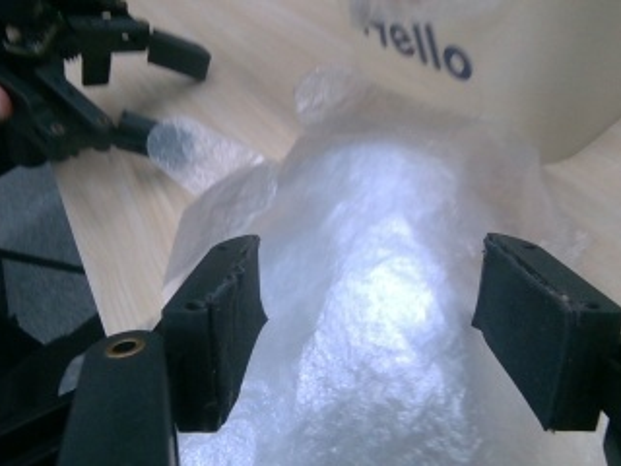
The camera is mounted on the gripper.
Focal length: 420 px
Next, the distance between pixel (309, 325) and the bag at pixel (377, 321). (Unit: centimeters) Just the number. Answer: 2.5
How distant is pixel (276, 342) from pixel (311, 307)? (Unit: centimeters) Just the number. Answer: 1.7
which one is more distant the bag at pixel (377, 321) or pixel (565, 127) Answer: pixel (565, 127)
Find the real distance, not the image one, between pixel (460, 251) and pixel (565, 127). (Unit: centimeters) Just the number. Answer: 7.2
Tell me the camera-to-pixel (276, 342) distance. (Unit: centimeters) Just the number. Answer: 15.0
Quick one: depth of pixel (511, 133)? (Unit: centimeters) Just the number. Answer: 17.0
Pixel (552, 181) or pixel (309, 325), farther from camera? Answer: pixel (552, 181)
